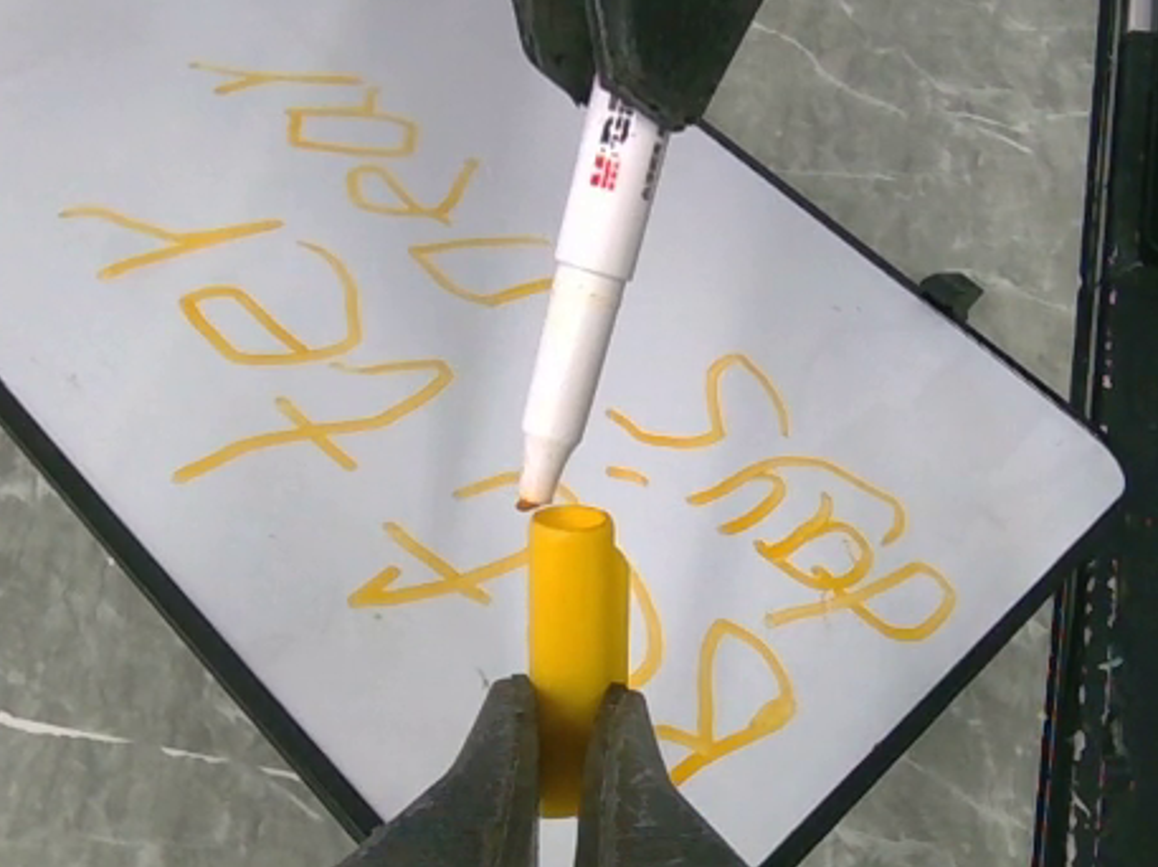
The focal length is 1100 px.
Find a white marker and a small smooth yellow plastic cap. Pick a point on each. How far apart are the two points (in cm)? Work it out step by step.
White marker: pixel (619, 148), depth ≈ 12.4 cm
Small smooth yellow plastic cap: pixel (573, 564), depth ≈ 13.5 cm
Difference in the image plane ≈ 4.7 cm
Depth difference = 13.5 - 12.4 = 1.1 cm
Straight-line distance = sqrt(difference in the image plane^2 + depth difference^2) = sqrt(4.7^2 + 1.1^2) = 4.8 cm
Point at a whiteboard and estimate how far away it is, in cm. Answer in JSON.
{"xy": [193, 183], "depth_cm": 31.4}
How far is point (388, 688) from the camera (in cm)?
23.1
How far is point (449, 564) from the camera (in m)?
0.257
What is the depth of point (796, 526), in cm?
30.4
